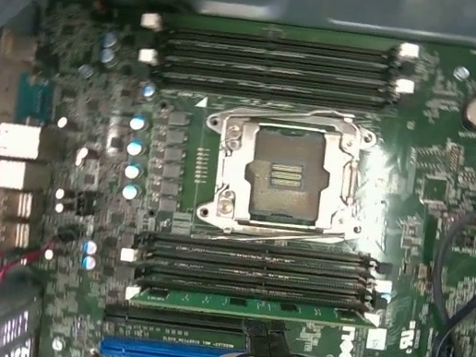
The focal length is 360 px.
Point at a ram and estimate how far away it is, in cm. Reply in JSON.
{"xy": [248, 302], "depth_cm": 21.4}
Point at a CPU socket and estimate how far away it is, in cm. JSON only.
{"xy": [284, 178], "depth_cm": 22.0}
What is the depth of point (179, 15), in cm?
21.8
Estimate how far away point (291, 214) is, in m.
0.221
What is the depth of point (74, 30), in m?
0.222
